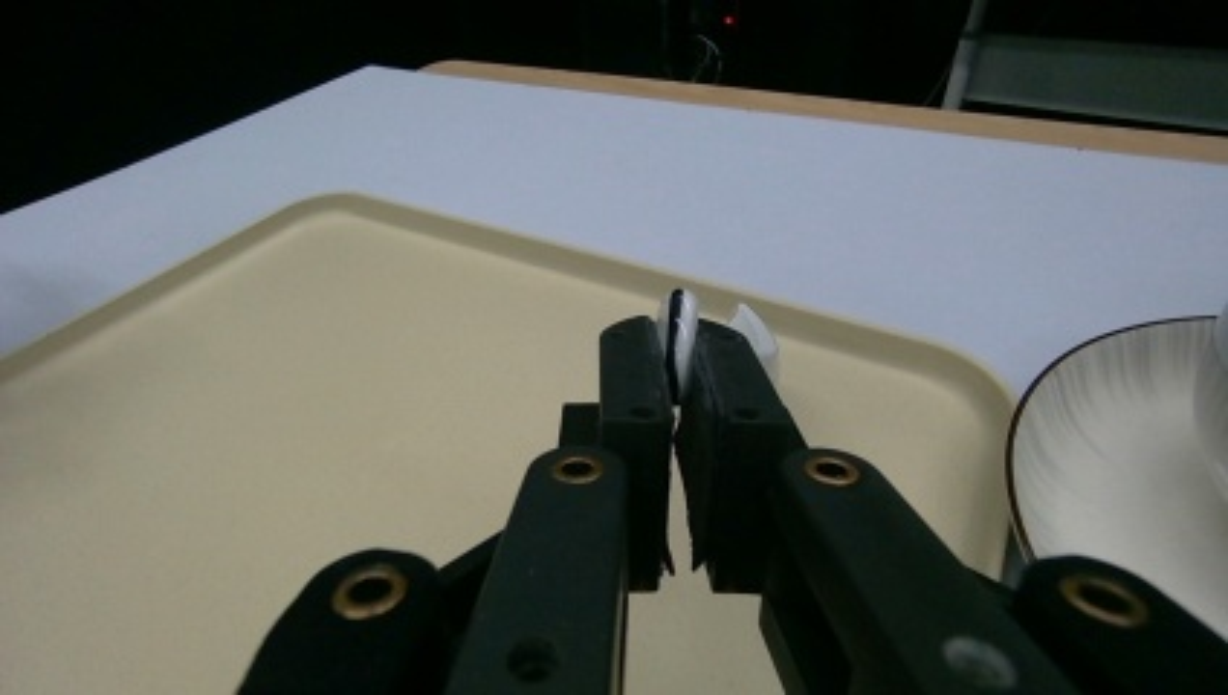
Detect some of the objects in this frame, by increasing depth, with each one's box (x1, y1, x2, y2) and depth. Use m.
1. white plate: [1008, 319, 1228, 634], 0.185 m
2. beige tray: [0, 197, 1011, 695], 0.260 m

